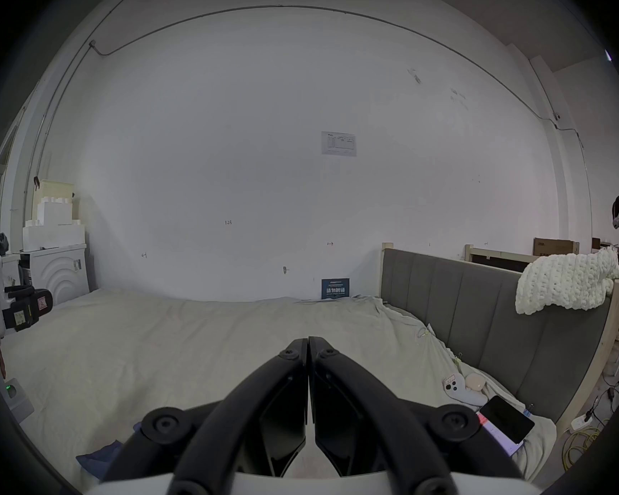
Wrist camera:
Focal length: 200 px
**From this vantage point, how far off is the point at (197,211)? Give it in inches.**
44.4 inches

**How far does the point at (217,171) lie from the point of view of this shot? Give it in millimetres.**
1121 millimetres

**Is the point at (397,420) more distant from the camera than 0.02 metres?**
yep

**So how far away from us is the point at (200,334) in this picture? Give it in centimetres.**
68.6 centimetres

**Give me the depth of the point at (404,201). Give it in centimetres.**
127.2 centimetres

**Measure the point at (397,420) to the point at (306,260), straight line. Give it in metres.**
1.186 metres

